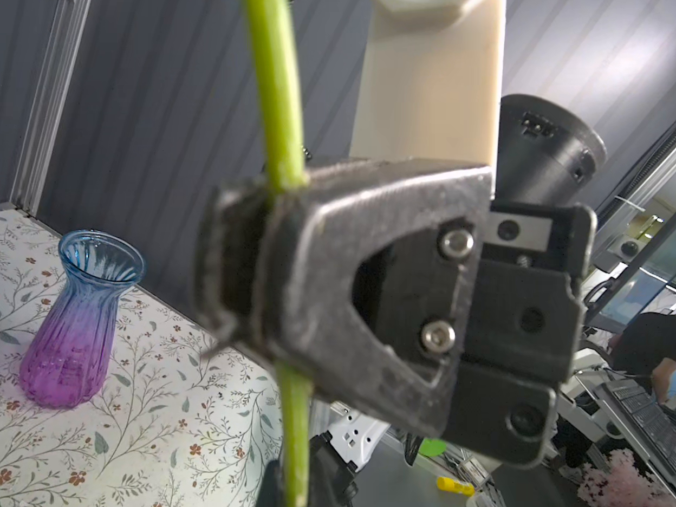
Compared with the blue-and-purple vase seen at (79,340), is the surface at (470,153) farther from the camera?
No
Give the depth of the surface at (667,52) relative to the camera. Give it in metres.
About 0.65 metres from the camera.
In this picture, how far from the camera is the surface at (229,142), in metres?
Roughly 0.71 metres.
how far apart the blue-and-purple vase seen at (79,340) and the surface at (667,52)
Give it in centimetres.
Just about 95 centimetres.
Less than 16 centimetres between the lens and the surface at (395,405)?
Yes
